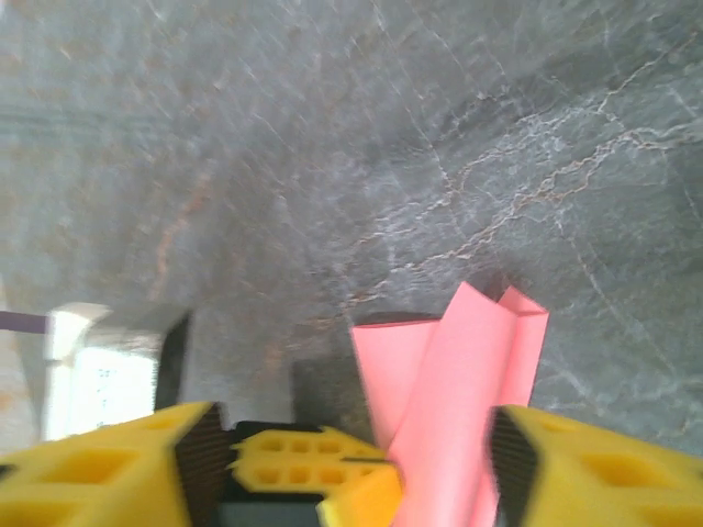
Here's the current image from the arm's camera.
<question>Verify: TCP axis passes within 1.6 cm of the salmon-pink paper sheet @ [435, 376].</question>
<answer>Nope</answer>
<question>How far forward is the salmon-pink paper sheet, measured from the fingertips along where the gripper points (cm)?</question>
<answer>About 4.8 cm</answer>
